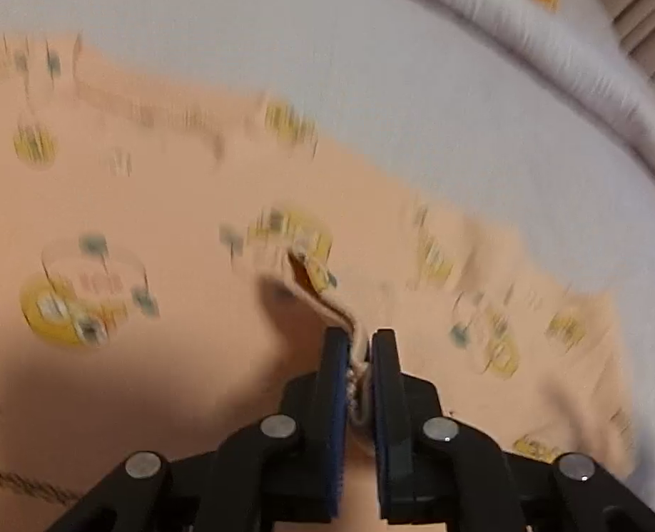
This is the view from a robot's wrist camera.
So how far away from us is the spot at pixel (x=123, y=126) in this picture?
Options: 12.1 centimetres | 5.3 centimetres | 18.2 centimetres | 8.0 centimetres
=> 18.2 centimetres
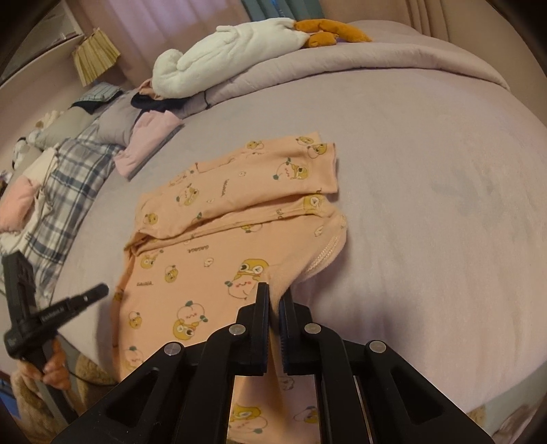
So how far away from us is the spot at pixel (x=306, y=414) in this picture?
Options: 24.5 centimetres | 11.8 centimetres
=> 11.8 centimetres
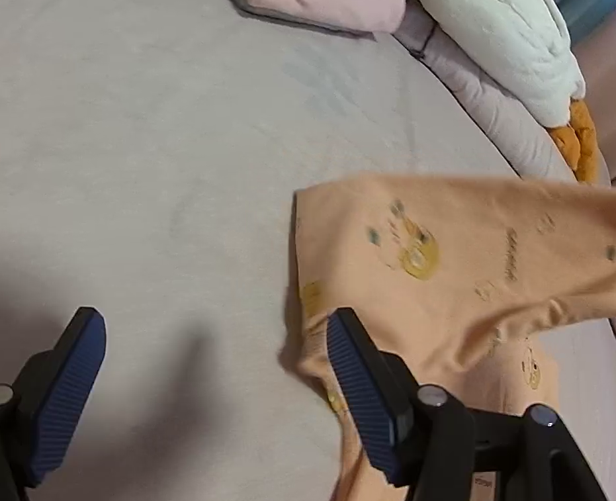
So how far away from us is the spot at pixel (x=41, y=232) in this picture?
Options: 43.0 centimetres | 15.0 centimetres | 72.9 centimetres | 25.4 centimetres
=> 15.0 centimetres
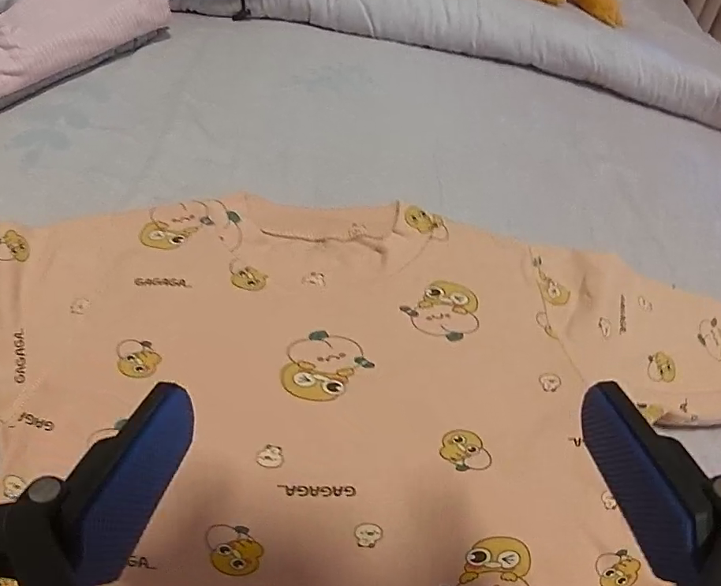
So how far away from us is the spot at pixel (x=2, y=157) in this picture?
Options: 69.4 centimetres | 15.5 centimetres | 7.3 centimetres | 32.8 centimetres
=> 32.8 centimetres
